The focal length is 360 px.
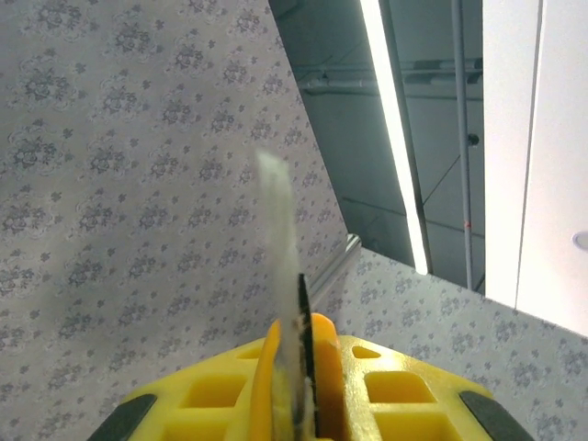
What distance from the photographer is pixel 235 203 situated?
704mm

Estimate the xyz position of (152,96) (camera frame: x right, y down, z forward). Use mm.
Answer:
(-219, -188, 540)

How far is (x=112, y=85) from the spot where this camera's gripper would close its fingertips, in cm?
53.0

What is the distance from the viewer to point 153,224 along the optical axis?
23.59 inches

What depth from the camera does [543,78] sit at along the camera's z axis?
1486 millimetres

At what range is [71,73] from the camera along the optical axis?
46.1 cm

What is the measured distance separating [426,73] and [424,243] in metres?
1.19

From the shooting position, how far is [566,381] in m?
0.62

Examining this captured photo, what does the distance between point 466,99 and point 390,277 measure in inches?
57.78

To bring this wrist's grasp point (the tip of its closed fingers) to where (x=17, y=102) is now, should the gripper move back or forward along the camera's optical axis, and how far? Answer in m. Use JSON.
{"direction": "forward", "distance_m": 0.340}

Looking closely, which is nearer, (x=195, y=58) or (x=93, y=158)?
(x=93, y=158)

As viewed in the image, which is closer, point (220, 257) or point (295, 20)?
point (220, 257)

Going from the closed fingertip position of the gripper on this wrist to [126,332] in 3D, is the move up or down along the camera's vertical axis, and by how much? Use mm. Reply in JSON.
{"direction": "down", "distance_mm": 157}

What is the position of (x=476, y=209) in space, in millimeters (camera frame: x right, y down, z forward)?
(1369, -86, 2761)

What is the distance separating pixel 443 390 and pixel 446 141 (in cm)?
287.2

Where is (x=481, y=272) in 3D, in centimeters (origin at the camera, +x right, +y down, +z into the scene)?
(155.5, 43.5, 303.8)

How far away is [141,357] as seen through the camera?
65.3cm

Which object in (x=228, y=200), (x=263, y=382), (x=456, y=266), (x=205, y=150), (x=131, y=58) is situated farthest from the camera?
(x=456, y=266)

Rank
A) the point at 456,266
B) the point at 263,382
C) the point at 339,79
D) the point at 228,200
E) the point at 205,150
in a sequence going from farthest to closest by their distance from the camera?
the point at 456,266 > the point at 339,79 > the point at 228,200 > the point at 205,150 > the point at 263,382

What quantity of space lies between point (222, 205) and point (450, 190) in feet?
8.65

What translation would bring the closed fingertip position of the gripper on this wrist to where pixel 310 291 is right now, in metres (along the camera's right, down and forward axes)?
(0.028, 0.144, 0.824)

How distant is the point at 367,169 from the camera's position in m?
3.53

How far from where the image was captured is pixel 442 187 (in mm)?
2970

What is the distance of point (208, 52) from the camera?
578 mm

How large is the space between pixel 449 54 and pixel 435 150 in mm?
728

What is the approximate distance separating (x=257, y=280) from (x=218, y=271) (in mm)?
115

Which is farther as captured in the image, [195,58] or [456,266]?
[456,266]
